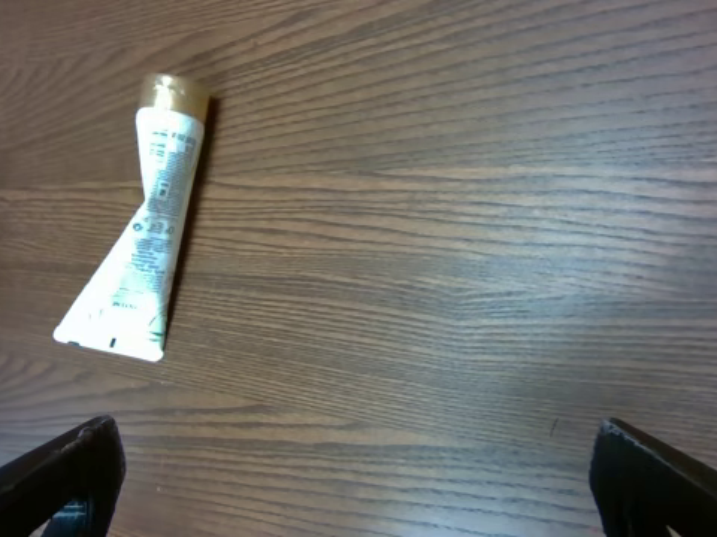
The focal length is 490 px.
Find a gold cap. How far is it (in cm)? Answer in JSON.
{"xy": [174, 94], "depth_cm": 33.6}
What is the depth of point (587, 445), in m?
0.26
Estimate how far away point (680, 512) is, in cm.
7.0
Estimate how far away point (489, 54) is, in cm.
29.2
